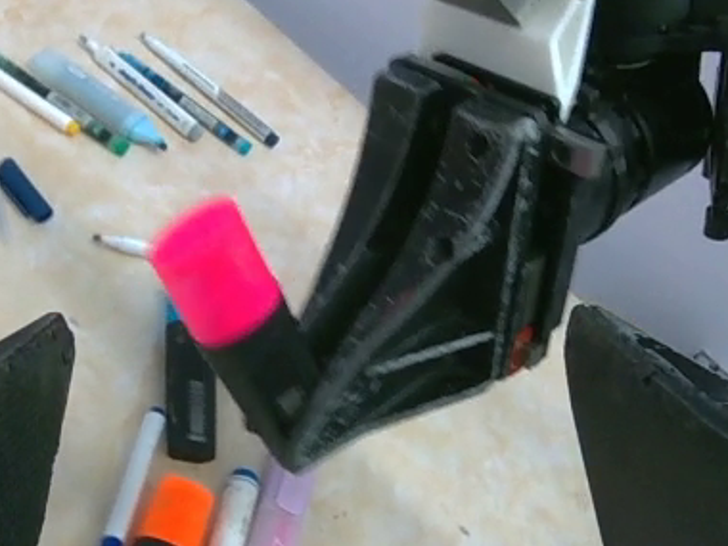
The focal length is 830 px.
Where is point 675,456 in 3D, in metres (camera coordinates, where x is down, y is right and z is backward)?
(0.023, 0.039, -0.107)

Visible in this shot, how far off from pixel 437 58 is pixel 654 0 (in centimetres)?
7.7

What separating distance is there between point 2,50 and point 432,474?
0.378 meters

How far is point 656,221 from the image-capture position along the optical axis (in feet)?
2.338

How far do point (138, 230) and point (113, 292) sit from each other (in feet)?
0.172

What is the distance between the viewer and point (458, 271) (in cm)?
25.6

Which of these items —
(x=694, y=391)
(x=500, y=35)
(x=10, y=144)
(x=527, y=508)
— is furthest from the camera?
(x=527, y=508)

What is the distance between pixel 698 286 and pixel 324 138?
13.43 inches

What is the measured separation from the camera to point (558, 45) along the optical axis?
23.9 centimetres

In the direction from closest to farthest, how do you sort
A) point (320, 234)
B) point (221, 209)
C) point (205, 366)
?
1. point (221, 209)
2. point (205, 366)
3. point (320, 234)

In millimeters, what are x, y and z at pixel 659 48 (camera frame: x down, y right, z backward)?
(-78, 102, -287)

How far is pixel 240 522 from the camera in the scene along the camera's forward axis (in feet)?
1.234

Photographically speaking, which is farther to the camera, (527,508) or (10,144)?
(527,508)

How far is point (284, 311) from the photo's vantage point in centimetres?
22.8

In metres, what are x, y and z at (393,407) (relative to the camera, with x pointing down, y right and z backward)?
(0.043, 0.009, -0.275)

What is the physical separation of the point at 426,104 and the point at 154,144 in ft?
1.050

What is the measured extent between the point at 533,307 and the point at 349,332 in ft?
0.208

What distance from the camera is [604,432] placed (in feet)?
0.434

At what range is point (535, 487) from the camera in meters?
0.519

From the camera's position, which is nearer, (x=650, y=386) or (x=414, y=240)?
(x=650, y=386)

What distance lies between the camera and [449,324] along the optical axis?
0.892 ft

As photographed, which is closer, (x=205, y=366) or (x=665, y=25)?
(x=665, y=25)

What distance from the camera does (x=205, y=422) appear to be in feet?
1.325
